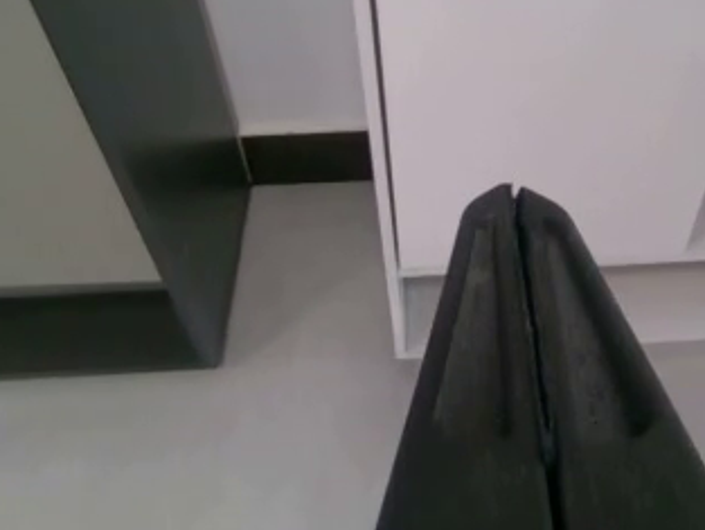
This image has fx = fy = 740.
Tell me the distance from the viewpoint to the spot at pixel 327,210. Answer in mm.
around 860 millimetres
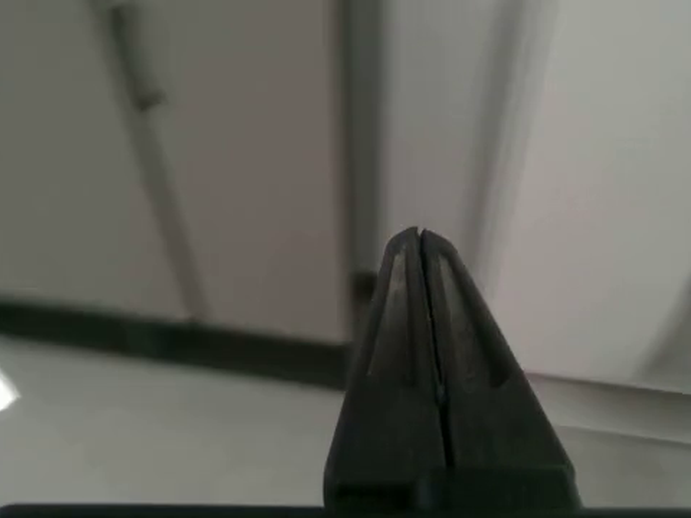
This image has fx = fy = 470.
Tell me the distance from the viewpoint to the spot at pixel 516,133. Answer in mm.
around 479 millimetres
